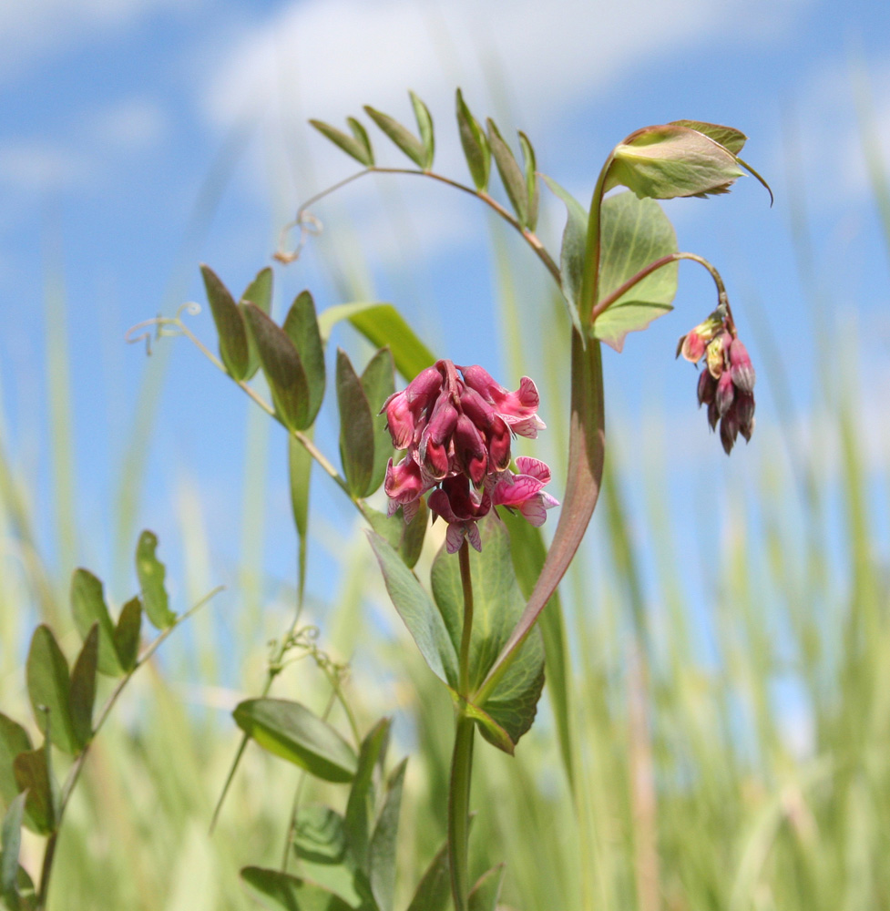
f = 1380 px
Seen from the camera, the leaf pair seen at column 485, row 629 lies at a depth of 11.2 inches.
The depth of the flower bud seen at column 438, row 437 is 9.7 inches.
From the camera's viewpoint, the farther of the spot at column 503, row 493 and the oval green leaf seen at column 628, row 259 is the oval green leaf seen at column 628, row 259.
